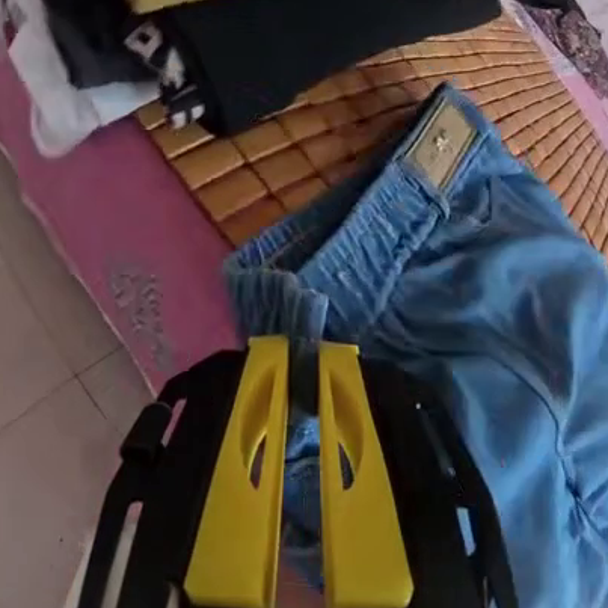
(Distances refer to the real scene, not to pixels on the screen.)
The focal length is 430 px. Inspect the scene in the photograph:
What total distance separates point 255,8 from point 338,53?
0.210 ft

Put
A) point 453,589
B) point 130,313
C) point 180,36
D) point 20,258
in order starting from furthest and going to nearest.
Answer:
1. point 20,258
2. point 130,313
3. point 180,36
4. point 453,589

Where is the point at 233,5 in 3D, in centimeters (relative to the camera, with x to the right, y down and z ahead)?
(-3.8, -16.2, 19.7)

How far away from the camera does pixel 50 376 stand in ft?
2.200

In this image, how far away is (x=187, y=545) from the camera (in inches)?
2.50

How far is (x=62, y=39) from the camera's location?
0.208 metres

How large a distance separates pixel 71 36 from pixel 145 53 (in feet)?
0.193

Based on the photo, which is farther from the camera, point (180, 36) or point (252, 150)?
point (252, 150)

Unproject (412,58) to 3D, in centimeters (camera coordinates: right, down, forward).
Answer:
(12.4, -28.8, 44.1)

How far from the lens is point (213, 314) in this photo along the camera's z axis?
274mm

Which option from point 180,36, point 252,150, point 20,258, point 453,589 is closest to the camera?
point 453,589

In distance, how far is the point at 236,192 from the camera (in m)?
0.267

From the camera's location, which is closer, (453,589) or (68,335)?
(453,589)

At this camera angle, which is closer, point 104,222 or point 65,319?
point 104,222

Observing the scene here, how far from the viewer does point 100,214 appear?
1.099 ft

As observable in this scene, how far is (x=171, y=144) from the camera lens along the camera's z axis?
25.9 cm

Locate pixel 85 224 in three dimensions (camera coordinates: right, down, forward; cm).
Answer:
(-21.3, -8.1, 38.1)

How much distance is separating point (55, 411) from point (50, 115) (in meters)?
0.595

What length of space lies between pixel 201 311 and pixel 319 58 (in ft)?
0.592

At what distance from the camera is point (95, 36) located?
206 mm

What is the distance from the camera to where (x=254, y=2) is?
0.659ft

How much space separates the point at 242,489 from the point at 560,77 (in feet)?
3.651

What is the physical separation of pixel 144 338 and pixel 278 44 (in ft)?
1.026
